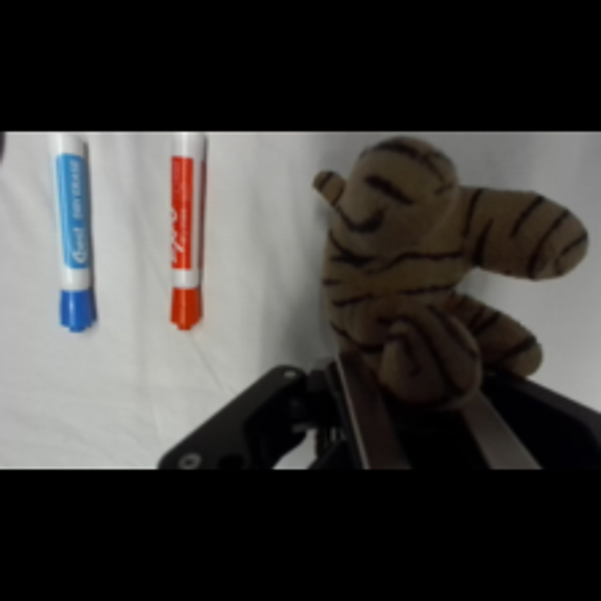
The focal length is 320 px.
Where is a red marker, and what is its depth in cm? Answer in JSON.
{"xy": [186, 229], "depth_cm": 19.5}
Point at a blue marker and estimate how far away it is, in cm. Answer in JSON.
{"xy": [73, 229], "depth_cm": 20.2}
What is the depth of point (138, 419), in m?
0.243
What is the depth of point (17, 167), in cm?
20.6
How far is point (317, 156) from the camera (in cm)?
19.4
